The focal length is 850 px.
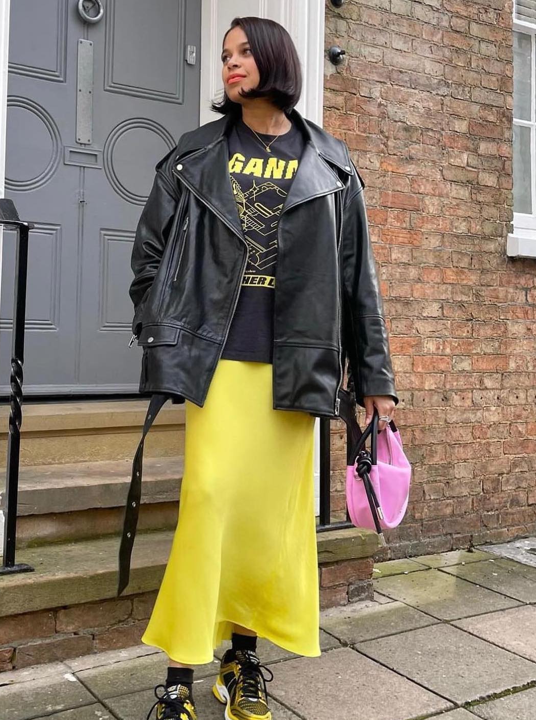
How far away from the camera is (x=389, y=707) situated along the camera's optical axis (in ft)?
8.74

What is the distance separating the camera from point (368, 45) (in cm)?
421

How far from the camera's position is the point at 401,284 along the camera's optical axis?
4.35 meters

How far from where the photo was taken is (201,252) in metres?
2.33

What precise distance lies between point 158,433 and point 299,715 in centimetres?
167

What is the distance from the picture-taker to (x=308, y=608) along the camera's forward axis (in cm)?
246

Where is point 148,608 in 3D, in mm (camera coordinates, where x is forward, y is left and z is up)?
(3059, 432, -893)

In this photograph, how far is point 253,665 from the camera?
8.18 ft

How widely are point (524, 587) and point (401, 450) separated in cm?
188

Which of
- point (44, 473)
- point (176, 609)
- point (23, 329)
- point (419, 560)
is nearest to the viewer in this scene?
point (176, 609)

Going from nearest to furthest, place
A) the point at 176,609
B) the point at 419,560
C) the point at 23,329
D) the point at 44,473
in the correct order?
the point at 176,609, the point at 23,329, the point at 44,473, the point at 419,560

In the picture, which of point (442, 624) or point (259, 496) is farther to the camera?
point (442, 624)

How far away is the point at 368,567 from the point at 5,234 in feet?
6.97

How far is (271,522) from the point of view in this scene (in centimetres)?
236

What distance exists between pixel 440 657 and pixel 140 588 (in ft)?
3.64

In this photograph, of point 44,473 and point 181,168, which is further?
point 44,473

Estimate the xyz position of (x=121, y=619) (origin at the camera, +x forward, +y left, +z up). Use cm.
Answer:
(300, 52, -91)

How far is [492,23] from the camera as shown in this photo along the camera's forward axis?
4.70 metres

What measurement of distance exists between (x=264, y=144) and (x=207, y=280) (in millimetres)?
462

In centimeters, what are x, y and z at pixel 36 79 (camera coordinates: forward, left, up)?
(375, 104, 126)

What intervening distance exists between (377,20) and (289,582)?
301 cm

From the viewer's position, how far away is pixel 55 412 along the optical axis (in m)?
3.58

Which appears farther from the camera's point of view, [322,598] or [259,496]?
[322,598]
